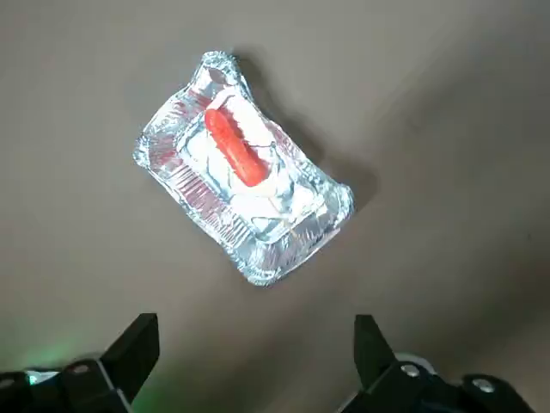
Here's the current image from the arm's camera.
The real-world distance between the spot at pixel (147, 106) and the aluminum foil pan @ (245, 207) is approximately 7 inches.
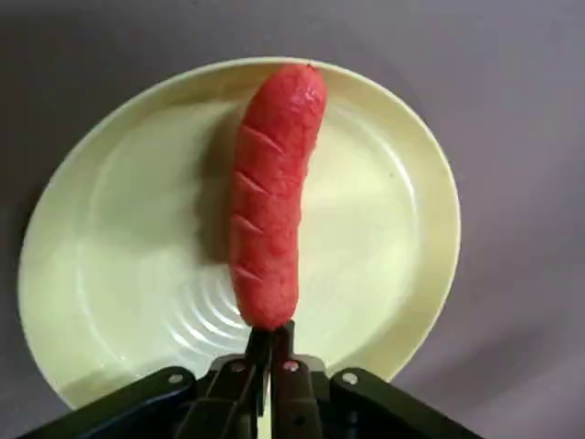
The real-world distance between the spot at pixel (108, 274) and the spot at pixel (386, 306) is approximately 6 inches.
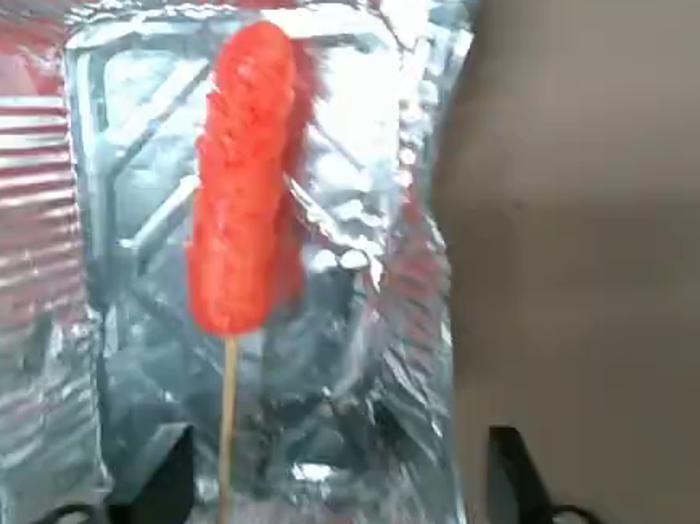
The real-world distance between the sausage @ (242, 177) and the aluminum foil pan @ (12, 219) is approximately 3 inches.
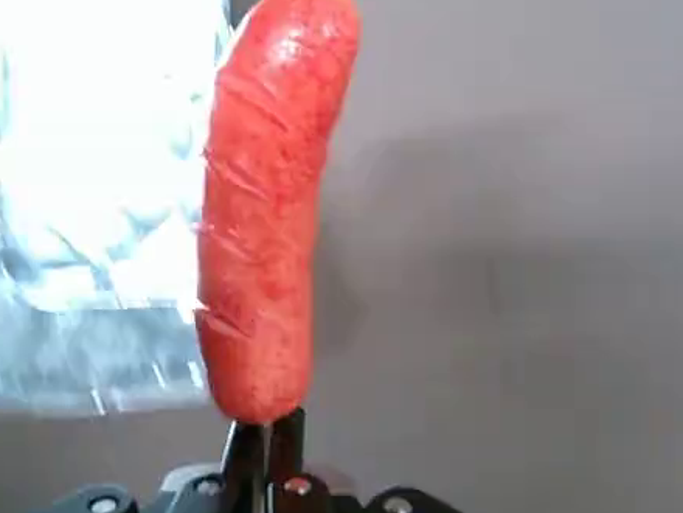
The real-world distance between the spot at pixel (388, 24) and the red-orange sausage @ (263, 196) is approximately 6 inches.
